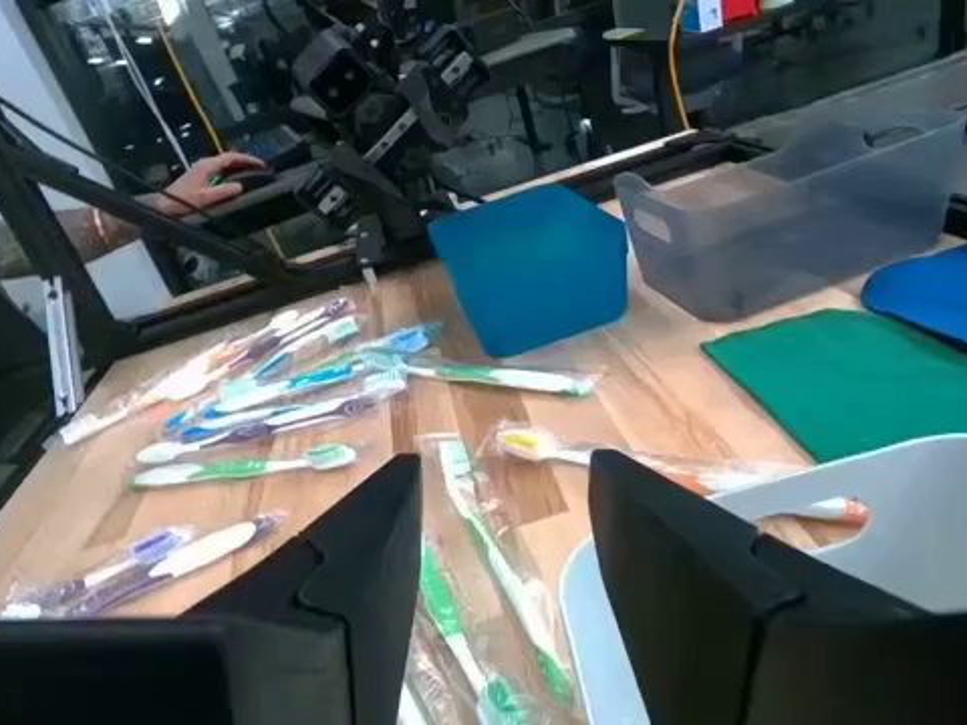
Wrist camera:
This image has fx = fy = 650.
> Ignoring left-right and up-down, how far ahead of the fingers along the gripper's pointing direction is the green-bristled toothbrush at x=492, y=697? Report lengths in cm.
around 8.7 centimeters
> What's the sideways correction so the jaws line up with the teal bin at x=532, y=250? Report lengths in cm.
4.3 centimeters to the right
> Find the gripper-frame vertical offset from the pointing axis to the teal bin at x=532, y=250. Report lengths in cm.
3.1 centimeters down
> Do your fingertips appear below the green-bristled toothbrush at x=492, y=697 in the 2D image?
no
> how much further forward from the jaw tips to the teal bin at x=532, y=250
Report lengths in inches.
around 13.9 inches
